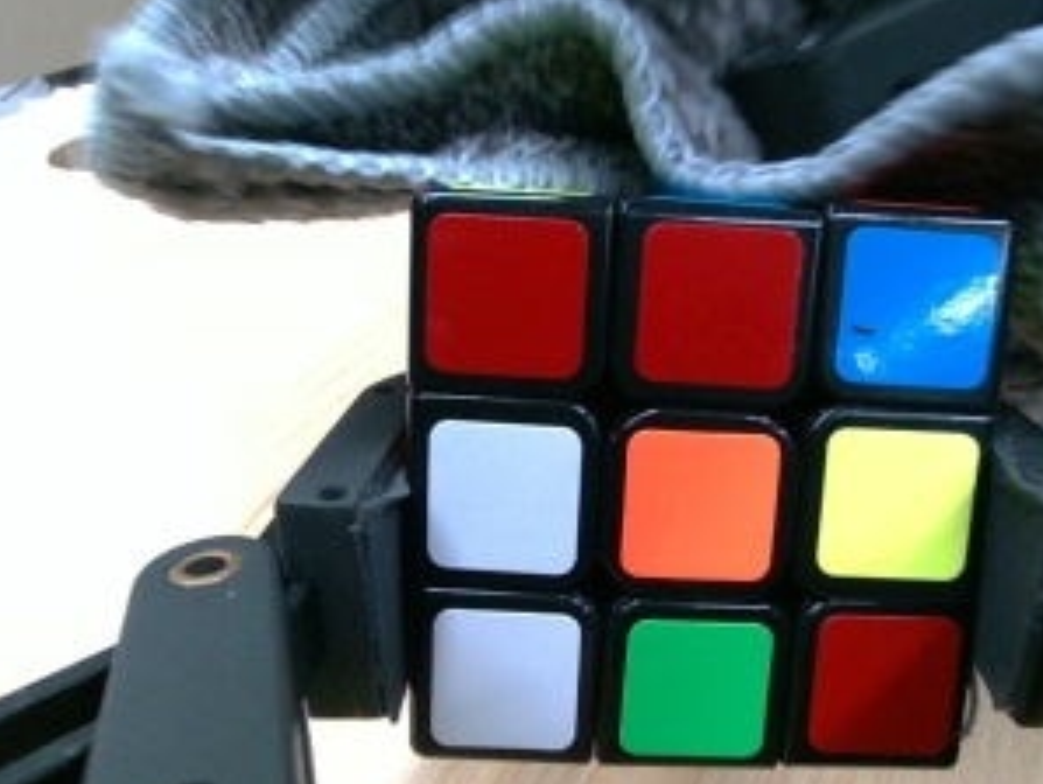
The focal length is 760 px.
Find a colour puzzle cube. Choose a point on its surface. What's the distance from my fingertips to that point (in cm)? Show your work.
Where the fingertips would meet: at (658, 422), depth ~ 11.2 cm
Colour puzzle cube: at (698, 481), depth ~ 8.2 cm
Ahead = object depth - fingertip depth = 8.2 - 11.2 = -3.0 cm
Right of the fingertips ~ 0.2 cm
Down from the fingertips ~ 0.6 cm
Distance = sqrt(ahead**2 + right**2 + down**2) = sqrt((-3.0)**2 + 0.2**2 + 0.6**2) = 3.1 cm
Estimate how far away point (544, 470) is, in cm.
8.2
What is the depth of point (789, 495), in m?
0.082
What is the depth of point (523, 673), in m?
0.085
